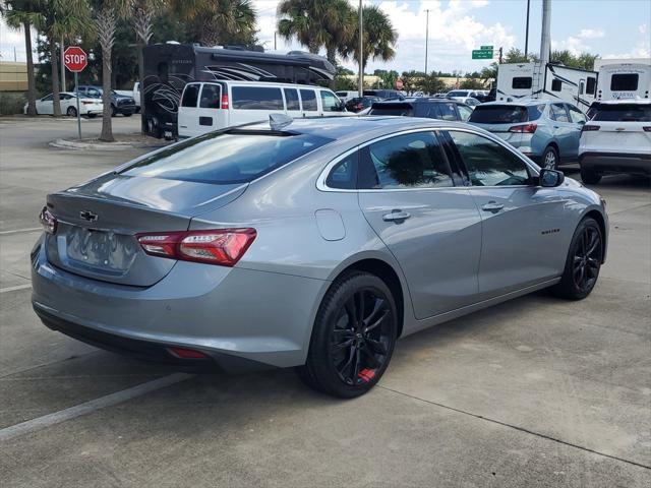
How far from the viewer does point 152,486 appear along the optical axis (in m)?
3.17

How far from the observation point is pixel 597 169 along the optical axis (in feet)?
45.9

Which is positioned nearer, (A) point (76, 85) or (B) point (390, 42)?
(A) point (76, 85)

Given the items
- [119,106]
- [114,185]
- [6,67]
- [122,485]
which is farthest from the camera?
[6,67]

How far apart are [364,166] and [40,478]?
2405 mm

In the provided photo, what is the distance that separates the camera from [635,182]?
15.4 meters

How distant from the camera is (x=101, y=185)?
4.11 metres

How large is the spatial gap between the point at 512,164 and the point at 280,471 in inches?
125

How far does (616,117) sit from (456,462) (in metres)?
12.1

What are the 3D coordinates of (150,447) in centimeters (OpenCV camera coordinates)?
(-87, 101, 353)

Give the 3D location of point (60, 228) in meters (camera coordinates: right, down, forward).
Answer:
(-1.50, -0.09, 4.03)

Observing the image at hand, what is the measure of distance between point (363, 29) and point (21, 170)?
33143mm

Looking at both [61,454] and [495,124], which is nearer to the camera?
[61,454]

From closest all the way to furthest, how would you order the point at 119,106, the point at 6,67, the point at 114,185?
the point at 114,185 < the point at 119,106 < the point at 6,67

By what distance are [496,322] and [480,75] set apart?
73.2 m

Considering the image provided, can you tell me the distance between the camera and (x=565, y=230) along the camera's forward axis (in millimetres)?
5758

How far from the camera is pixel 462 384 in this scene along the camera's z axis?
4328 mm

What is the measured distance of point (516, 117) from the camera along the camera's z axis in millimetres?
14469

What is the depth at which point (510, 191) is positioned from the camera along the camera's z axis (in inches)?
206

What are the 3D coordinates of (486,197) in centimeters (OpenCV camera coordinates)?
(113, -32, 498)

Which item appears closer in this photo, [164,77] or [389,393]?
[389,393]

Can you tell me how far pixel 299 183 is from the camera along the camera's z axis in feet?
12.8

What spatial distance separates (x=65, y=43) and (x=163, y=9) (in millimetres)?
26529
